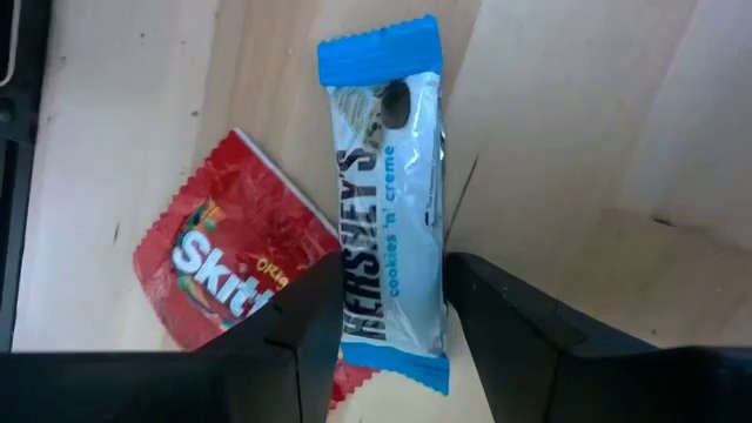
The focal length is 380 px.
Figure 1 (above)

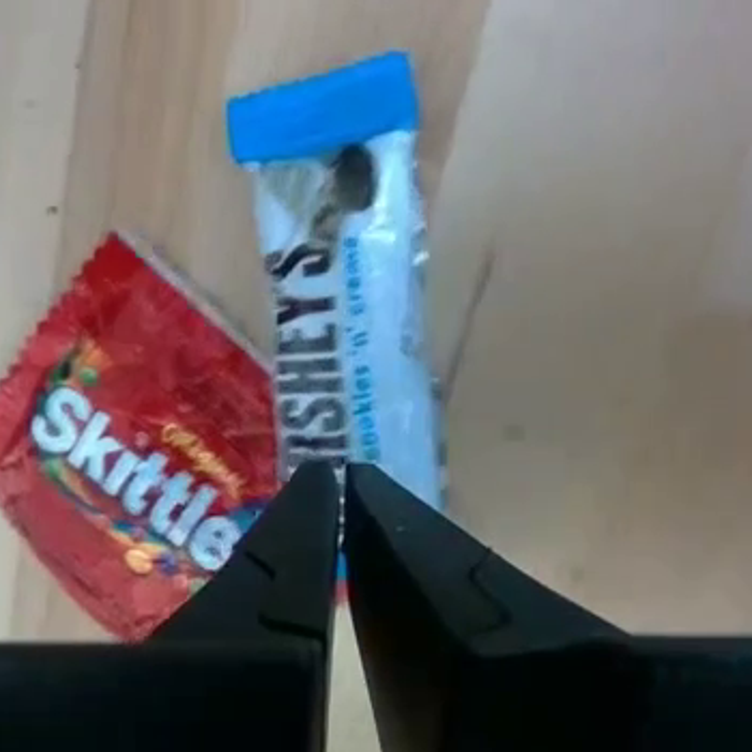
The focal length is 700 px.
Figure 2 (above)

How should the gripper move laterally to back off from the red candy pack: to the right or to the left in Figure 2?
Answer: right
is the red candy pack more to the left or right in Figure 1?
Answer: left
